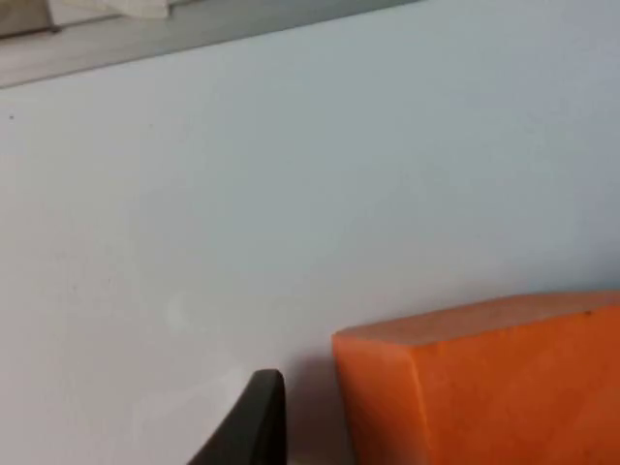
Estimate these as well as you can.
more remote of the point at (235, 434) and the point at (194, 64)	point at (194, 64)
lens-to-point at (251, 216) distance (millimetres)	147
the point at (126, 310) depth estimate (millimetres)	139
